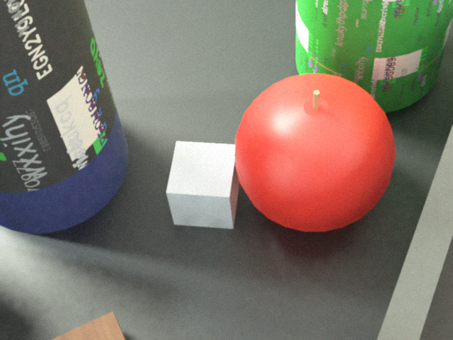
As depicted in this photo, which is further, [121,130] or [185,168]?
[121,130]

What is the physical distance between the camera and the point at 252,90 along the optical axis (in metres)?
0.438

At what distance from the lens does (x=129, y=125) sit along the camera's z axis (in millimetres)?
430

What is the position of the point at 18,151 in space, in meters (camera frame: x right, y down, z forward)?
(-0.092, -0.008, 0.335)

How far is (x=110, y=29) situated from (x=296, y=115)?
183 millimetres

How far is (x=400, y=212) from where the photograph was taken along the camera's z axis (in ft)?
1.266

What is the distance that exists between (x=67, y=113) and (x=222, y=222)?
0.322 feet

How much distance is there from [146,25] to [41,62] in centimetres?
17.7

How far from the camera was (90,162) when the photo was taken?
369 mm

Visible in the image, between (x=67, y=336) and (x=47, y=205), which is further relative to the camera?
(x=47, y=205)

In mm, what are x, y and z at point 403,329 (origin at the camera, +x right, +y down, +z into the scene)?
(64, 58, 273)

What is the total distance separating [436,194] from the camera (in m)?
0.304

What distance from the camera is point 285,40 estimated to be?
1.502ft

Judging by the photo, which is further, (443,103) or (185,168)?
(443,103)

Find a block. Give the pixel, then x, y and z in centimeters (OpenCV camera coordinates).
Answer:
(203, 185), at (-1.1, 0.7, 36.6)

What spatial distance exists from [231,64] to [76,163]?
0.431 ft

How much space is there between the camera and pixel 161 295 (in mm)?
369

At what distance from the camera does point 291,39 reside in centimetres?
45.8
